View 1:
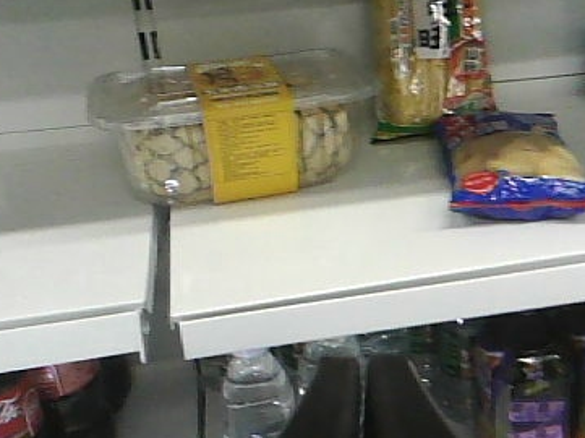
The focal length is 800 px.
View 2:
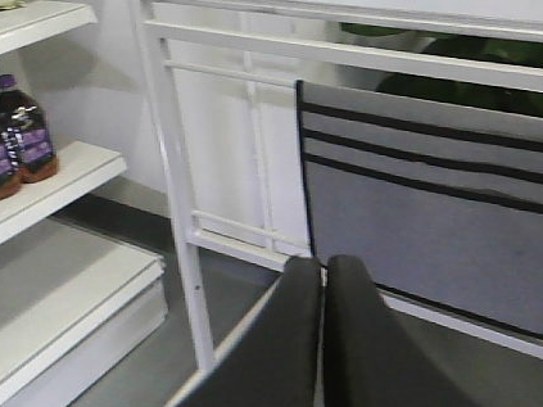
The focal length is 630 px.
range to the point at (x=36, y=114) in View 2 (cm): 114.9
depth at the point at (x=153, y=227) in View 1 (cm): 67.3
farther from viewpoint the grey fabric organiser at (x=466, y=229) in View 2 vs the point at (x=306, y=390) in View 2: grey fabric organiser at (x=466, y=229) in View 2
